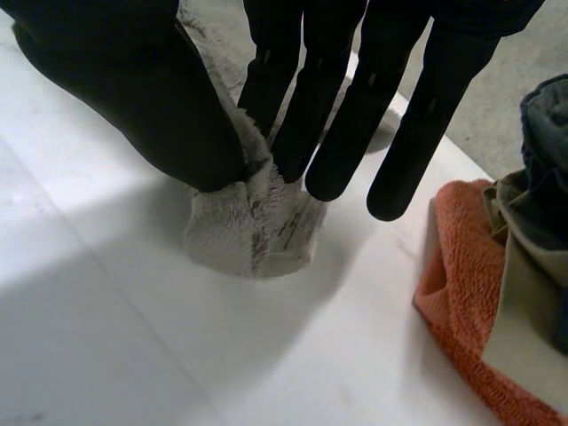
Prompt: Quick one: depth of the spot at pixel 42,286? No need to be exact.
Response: 97 millimetres

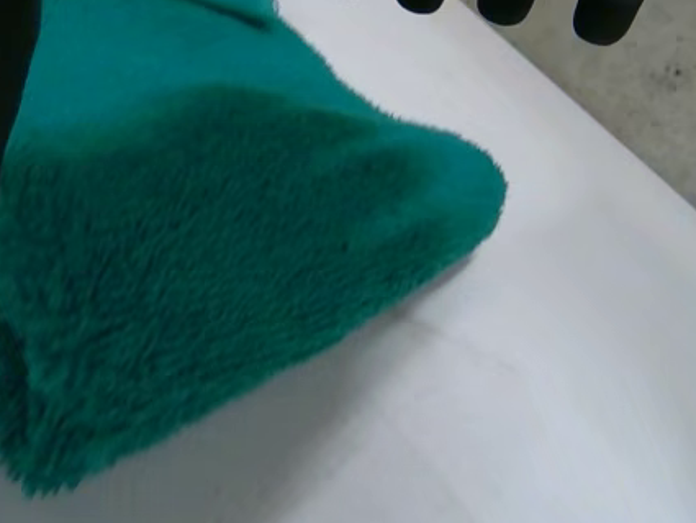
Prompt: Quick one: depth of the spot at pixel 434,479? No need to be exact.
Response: 185 millimetres

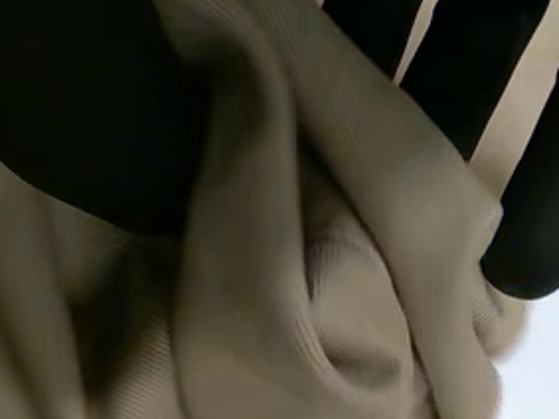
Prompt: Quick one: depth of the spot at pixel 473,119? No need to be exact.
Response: 136 millimetres

